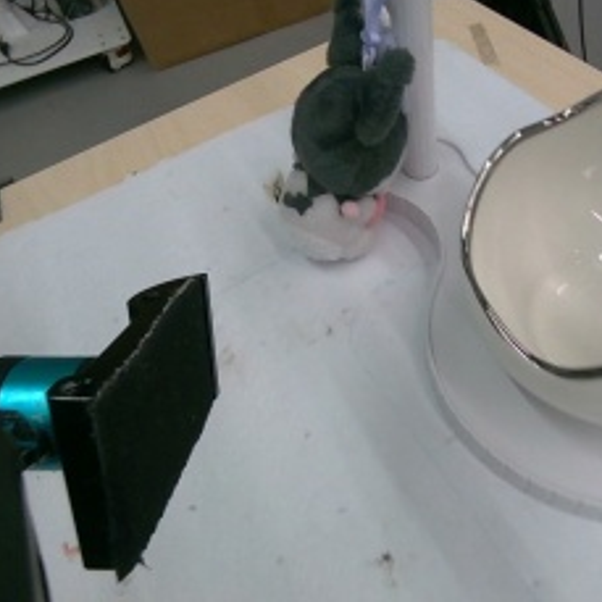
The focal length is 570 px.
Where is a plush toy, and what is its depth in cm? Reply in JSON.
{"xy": [350, 122], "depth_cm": 25.7}
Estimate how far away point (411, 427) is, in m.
0.261
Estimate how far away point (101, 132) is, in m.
1.559
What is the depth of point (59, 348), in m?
0.316
